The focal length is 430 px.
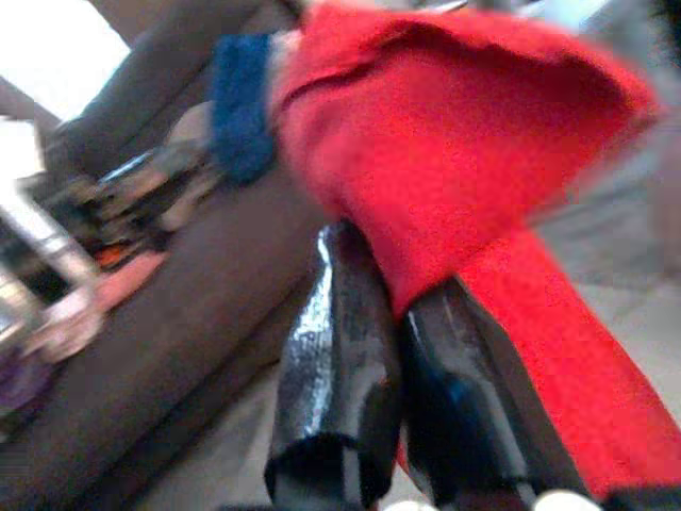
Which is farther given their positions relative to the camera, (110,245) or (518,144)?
(110,245)

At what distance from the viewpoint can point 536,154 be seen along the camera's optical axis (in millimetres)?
61

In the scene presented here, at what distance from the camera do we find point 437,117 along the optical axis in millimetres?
65

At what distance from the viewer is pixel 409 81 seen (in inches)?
2.64

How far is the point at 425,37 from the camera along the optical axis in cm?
6.6

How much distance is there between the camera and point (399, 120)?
6.7cm

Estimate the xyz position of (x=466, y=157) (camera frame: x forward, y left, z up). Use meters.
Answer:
(0.064, -0.019, 0.014)

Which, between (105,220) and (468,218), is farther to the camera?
(105,220)

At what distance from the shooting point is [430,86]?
66 millimetres

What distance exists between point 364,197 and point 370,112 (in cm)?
1.5

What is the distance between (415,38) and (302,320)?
1.86 inches

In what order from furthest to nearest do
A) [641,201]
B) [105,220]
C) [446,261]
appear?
[641,201], [105,220], [446,261]

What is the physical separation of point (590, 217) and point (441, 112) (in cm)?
103.8

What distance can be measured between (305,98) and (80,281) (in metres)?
0.190

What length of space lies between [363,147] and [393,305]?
26 millimetres

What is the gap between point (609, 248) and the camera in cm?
90.2

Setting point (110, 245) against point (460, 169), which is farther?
point (110, 245)

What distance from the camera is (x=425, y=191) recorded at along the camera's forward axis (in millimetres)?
64

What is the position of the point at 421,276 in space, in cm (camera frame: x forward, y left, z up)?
(6.1, -1.2, -0.4)

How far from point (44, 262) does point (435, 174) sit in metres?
0.219

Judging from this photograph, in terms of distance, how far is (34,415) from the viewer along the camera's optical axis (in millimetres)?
930

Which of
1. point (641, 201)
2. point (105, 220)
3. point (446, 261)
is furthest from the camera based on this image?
point (641, 201)

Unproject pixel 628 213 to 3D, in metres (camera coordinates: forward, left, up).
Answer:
(0.917, -0.625, 0.079)
